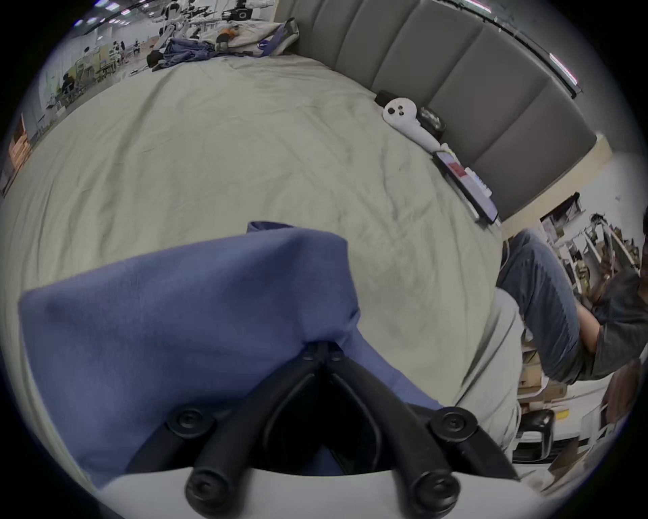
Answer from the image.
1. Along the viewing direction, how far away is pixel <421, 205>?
Pixel <421, 205> sits about 7.8 inches away.
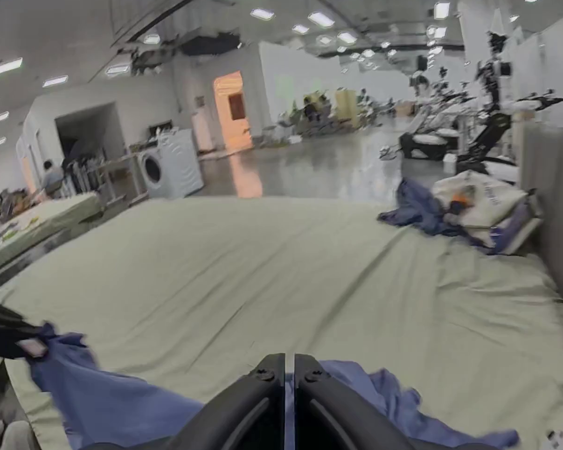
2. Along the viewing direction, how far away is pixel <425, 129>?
Pixel <425, 129> sits about 144.9 inches away.
